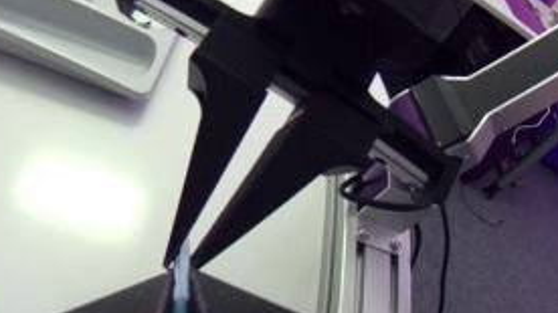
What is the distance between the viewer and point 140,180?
396 mm

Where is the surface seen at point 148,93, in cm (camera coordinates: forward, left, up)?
(42.5, 12.4, 6.1)

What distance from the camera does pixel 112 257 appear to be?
0.343 meters

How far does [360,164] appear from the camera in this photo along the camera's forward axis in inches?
6.63

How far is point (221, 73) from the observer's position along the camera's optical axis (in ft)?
0.526

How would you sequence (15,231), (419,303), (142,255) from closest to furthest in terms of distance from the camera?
(15,231) → (142,255) → (419,303)

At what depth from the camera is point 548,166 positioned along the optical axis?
7.914ft

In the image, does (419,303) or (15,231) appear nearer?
(15,231)

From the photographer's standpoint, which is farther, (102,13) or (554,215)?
(554,215)

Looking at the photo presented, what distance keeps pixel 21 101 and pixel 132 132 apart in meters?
0.114

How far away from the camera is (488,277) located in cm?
163.8

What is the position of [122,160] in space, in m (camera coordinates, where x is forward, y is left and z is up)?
(0.399, 0.142, -0.004)

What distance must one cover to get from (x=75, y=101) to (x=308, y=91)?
314mm

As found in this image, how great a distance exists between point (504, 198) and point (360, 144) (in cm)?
211.4

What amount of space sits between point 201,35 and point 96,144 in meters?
0.254

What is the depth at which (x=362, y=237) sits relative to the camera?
1.378 feet

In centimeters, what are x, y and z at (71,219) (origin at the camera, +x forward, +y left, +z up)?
(34.5, 16.8, -5.2)

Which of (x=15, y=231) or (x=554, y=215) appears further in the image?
(x=554, y=215)

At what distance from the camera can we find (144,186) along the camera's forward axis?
1.296 feet

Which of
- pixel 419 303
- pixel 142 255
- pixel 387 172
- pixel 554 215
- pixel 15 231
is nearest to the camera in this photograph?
pixel 15 231

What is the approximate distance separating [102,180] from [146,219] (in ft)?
0.173

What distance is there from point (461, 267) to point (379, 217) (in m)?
1.376

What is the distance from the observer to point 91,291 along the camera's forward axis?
0.320 m
